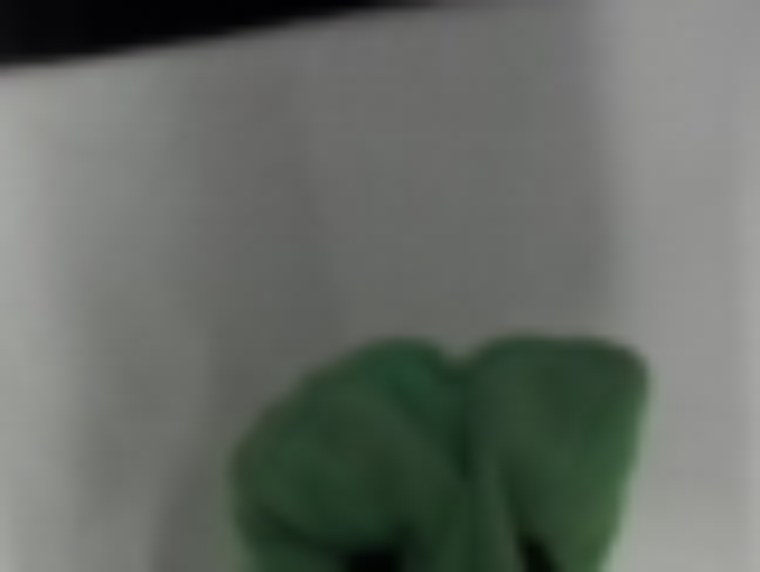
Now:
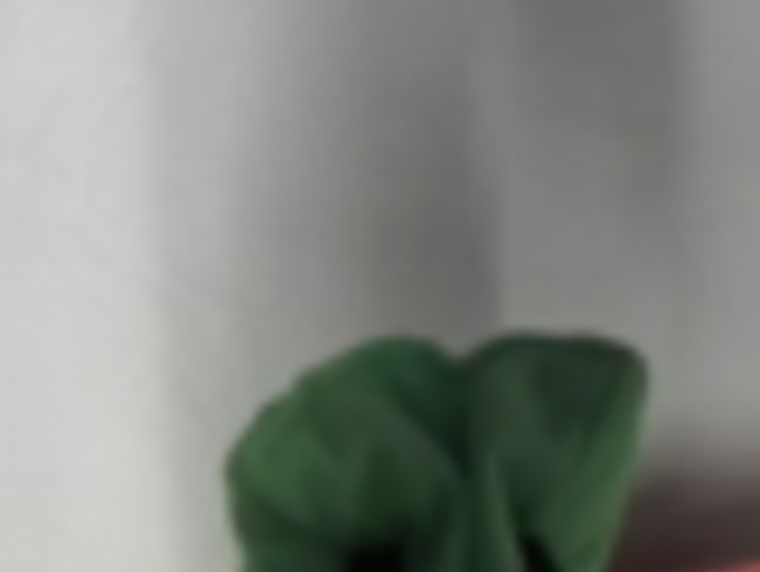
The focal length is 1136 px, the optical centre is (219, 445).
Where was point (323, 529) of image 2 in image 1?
moved
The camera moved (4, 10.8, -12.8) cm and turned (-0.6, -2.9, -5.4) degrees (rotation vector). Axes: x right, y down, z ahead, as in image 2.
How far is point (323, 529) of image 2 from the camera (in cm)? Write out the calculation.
Same point in image 1: it moved, so can't triangulate
Estimated depth ≈ 14.3 cm
